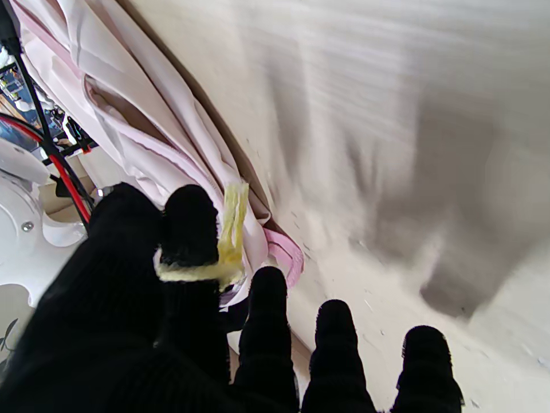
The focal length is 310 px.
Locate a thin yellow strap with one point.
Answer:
[231, 229]

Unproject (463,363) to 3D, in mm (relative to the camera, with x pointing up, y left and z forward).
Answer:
(-85, -102, 167)

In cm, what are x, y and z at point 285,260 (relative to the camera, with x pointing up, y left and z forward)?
(-4.9, -0.9, 27.9)

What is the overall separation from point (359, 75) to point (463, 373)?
6.69 inches

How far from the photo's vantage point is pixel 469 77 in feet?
0.264

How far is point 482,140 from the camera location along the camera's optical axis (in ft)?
0.286

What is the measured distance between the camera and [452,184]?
0.104 metres

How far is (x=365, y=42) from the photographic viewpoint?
9.9 centimetres

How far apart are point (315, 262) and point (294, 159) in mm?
109

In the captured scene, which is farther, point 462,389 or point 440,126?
point 462,389

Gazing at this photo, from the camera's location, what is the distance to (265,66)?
151mm

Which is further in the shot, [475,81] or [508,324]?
[508,324]

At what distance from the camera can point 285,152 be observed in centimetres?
18.7

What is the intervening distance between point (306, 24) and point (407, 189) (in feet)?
0.237

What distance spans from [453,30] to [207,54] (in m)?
0.153

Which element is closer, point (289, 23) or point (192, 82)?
point (289, 23)

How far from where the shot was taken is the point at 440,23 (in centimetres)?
7.8

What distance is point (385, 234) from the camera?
0.506ft
